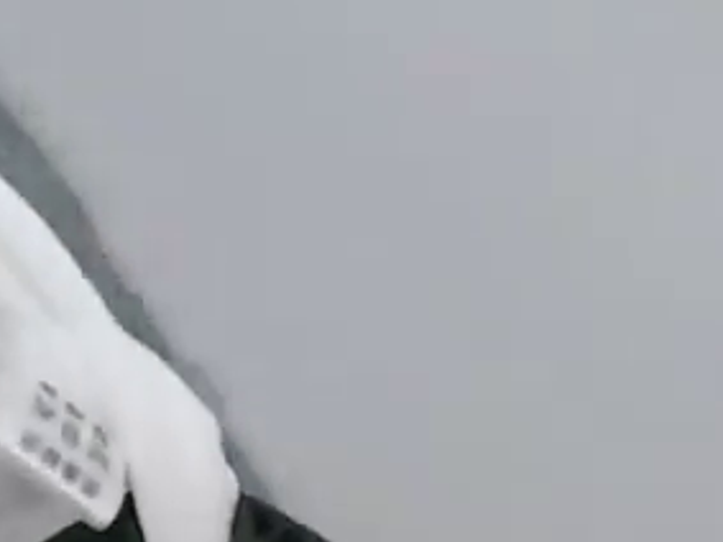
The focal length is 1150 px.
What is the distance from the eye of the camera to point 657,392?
14.14 inches

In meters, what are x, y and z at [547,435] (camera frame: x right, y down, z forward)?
(0.062, 0.055, 0.386)

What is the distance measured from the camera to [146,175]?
1.150ft

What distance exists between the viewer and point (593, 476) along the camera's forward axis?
1.274 feet

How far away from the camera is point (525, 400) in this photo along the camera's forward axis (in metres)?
0.382

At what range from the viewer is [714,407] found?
0.355 meters

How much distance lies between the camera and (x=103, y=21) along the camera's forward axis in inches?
12.84

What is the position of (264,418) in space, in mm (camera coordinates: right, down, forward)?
(-34, 51, 399)

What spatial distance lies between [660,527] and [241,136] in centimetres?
19.2

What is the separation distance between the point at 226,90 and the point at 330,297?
8.0 cm

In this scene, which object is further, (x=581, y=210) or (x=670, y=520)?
(x=670, y=520)

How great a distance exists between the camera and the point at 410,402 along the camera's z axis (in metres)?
0.396

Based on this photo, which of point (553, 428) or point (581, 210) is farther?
point (553, 428)

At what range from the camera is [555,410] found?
14.92 inches

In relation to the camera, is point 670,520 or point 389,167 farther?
point 670,520

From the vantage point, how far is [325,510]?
1.386ft

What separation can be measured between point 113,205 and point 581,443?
0.170 meters

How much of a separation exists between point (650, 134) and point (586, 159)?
1.9cm

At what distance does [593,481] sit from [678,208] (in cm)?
11.3

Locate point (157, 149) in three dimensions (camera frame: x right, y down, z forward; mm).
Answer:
(-62, -37, 347)

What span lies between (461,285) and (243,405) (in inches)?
3.52
